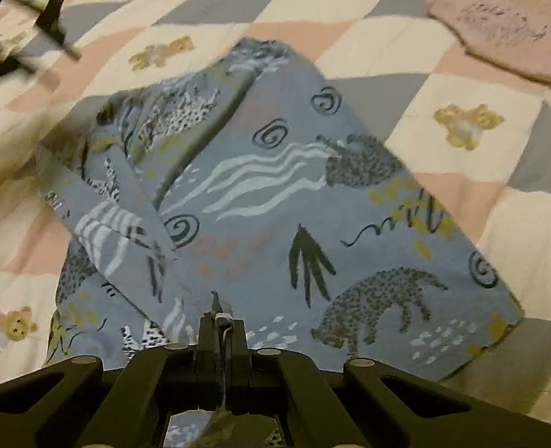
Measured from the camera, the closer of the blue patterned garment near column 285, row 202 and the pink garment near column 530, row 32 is the blue patterned garment.
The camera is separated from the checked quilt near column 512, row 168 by 13.7 inches.
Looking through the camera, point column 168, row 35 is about 19.7 inches away.
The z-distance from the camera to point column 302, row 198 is 13.1 inches.
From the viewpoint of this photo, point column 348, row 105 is 15.0 inches away.
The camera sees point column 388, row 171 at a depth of 13.4 inches.
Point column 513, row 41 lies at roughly 16.6 inches from the camera.
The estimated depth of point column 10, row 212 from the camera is 15.6 inches.
